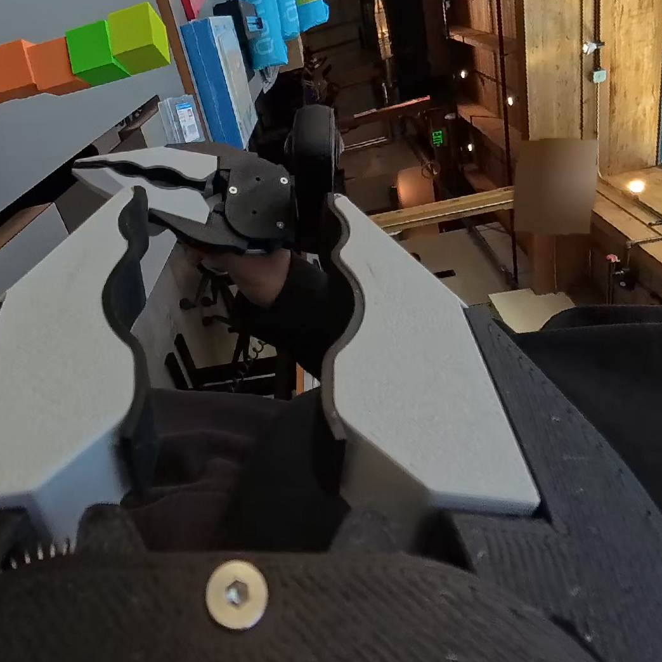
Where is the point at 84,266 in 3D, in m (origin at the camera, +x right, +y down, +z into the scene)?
(-0.050, -0.013, 0.094)

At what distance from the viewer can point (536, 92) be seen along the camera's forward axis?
5.049 metres

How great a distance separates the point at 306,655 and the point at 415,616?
11 mm

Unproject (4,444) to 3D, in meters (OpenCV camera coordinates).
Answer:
(-0.044, 0.015, 0.065)

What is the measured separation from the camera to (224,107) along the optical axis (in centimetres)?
85.6

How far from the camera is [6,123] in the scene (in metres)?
0.328

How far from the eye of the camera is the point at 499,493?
0.072 m

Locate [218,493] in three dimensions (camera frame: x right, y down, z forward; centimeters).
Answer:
(-7.1, 9.3, 31.4)

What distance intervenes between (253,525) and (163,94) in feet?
2.125

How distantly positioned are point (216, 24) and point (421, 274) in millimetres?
931

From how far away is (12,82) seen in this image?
24.7 centimetres

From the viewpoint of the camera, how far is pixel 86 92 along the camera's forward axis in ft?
1.493

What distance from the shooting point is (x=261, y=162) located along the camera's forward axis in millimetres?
367

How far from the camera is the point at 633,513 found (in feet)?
0.240

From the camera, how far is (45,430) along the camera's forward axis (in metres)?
0.068
